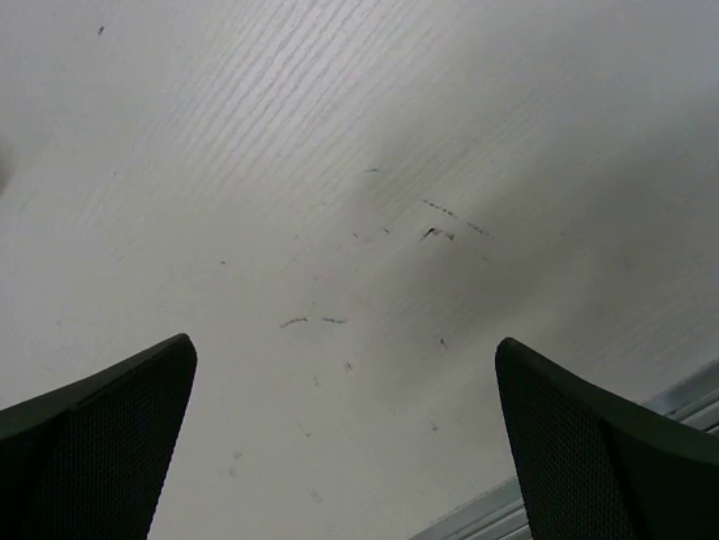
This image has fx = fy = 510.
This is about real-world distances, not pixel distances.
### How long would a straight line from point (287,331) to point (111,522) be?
approximately 16.3 cm

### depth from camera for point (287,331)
approximately 26.2 cm

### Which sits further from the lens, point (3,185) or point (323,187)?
point (3,185)

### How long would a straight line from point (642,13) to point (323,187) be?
approximately 13.8 cm

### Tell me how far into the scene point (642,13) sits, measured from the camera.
approximately 18.3 cm

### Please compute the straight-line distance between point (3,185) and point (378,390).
approximately 22.4 cm

